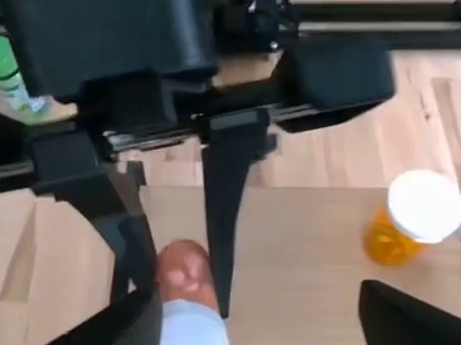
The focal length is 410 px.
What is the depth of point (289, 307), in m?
0.283
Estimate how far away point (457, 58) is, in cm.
56.4
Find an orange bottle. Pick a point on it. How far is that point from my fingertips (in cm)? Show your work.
Where the fingertips would meet: pixel (268, 296), depth: about 10.9 cm
Orange bottle: pixel (420, 215), depth: about 23.9 cm
Ahead = object depth - fingertip depth = 23.9 - 10.9 = 13.0 cm
Right of the fingertips: about 10.2 cm
Down from the fingertips: about -2.5 cm
Straight-line distance = sqrt(ahead^2 + right^2 + down^2) = sqrt(13.0^2 + 10.2^2 + (-2.5)^2) = 16.7 cm
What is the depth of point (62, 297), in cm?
43.2
